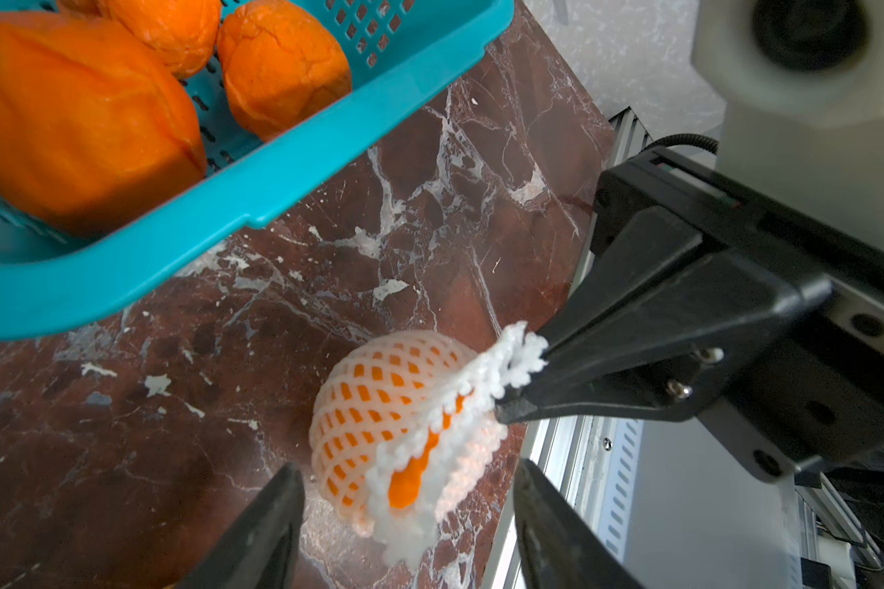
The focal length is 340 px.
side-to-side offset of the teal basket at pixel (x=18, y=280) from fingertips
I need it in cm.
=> left by 7.5 centimetres
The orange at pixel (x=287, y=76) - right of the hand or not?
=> no
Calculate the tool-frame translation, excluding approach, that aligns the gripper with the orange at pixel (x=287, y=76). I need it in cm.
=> left by 5.4 centimetres; up by 10.0 centimetres
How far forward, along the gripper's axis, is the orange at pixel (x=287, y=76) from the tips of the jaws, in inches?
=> 4.5 inches
